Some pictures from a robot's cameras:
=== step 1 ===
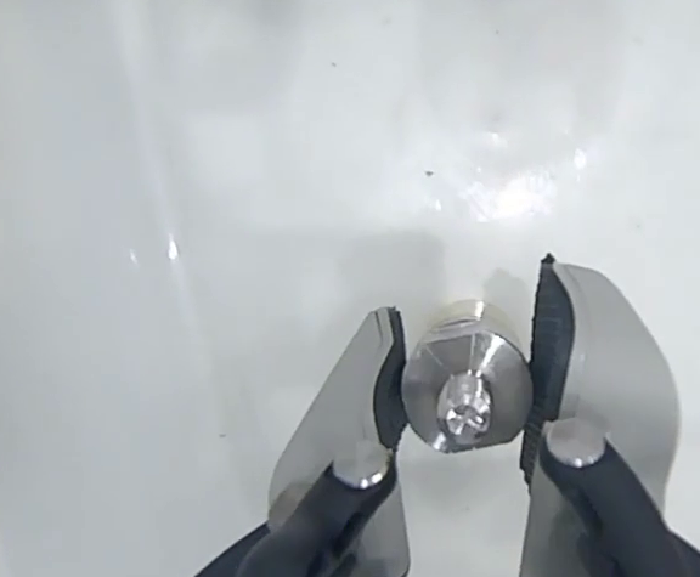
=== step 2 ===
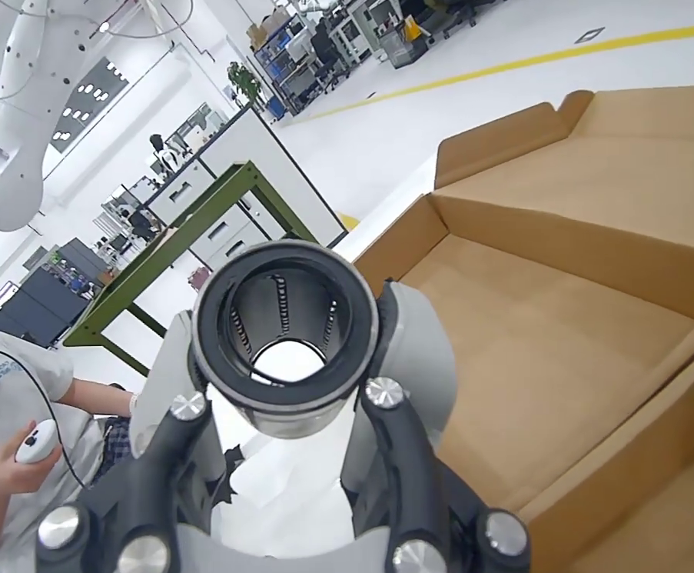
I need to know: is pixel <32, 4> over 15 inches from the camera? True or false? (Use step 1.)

False

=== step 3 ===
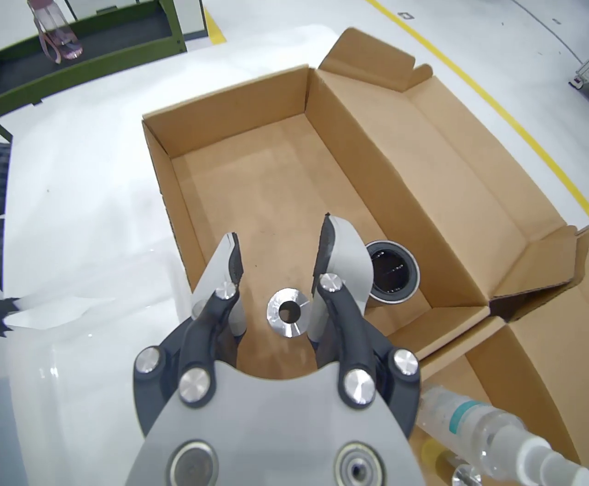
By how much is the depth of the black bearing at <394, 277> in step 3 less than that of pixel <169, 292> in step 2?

145.6 inches

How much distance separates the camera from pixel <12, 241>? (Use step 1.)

6.5 inches

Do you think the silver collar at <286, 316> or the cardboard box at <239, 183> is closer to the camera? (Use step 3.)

The silver collar

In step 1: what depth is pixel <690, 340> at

5.5 inches

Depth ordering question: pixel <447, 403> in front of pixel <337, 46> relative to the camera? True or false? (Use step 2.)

True

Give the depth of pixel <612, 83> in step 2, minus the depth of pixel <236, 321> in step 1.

57.2 inches

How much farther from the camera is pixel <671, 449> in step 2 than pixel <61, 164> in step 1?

1.4 inches

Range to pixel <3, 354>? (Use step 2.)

24.1 inches

